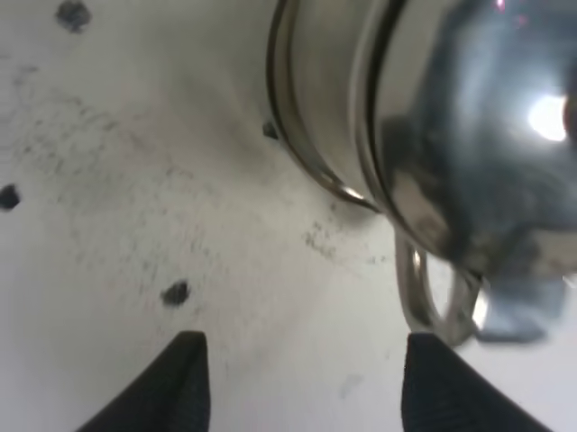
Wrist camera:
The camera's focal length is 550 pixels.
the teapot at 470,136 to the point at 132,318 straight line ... 15 cm
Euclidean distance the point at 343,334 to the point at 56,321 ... 10 cm
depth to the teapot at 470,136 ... 9 cm
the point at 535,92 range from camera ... 8 cm
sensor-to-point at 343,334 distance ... 21 cm
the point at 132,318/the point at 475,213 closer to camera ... the point at 475,213
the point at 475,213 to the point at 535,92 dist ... 2 cm
